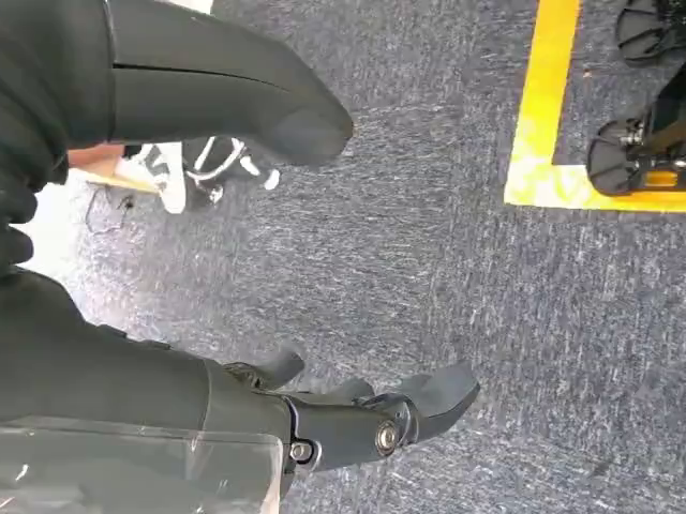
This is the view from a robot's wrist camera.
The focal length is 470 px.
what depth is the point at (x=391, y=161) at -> 804 mm
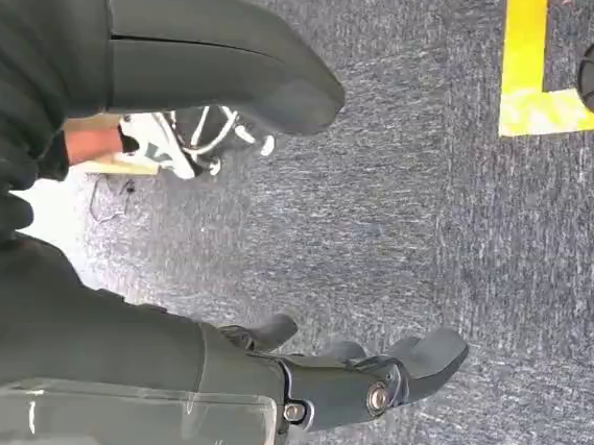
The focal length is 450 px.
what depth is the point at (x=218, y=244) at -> 1100 mm
